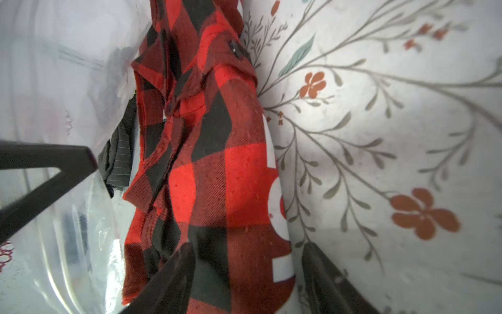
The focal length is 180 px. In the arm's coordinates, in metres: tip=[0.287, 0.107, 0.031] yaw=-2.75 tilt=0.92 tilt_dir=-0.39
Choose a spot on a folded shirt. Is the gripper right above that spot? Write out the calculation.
Folded shirt: at (217, 176)
Spot straight below the gripper: (250, 253)
Gap right in the picture ≈ -0.011 m
Gap up in the picture ≈ 0.038 m
Picture right, in the arm's axes = (cos(yaw), sin(yaw)) = (cos(-2.75), sin(-2.75)) = (-0.924, -0.382)
Picture up, in the arm's axes = (-sin(yaw), cos(yaw)) = (0.382, -0.924)
Move = gap right × picture right + gap up × picture up = -0.011 × (-0.924, -0.382) + 0.038 × (0.382, -0.924) = (0.025, -0.031) m
New position = tip + move = (0.287, 0.107) + (0.025, -0.031) = (0.312, 0.076) m
Length of the move = √(0.025² + (-0.031)²) = 0.040 m
Lined up (within 0.02 m)? 0.040 ≥ 0.02, so no
